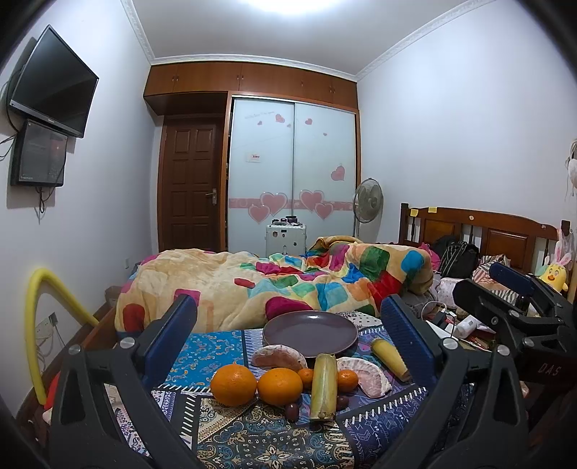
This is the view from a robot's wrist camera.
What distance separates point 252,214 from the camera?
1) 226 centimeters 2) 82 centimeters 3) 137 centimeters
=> 1
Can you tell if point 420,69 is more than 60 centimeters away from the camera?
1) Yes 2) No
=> 1
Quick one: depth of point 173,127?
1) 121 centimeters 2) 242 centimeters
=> 2
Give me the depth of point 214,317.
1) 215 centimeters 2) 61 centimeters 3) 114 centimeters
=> 2
